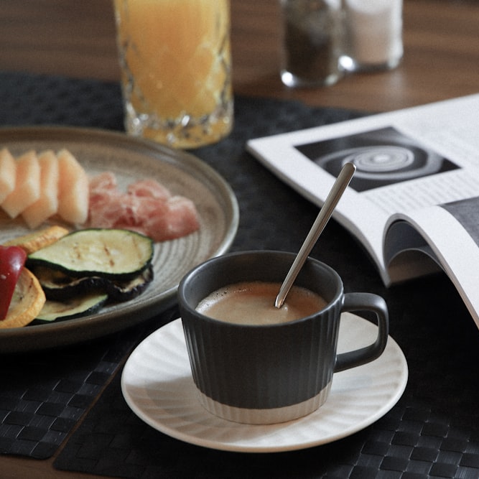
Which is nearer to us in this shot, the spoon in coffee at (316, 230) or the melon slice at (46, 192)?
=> the spoon in coffee
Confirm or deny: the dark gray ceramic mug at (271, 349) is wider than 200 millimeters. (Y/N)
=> N
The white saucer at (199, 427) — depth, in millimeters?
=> 646 millimeters
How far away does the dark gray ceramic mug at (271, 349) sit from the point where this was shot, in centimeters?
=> 63.3 centimeters
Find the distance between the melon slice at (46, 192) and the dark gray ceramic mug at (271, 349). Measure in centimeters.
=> 28.3 centimeters
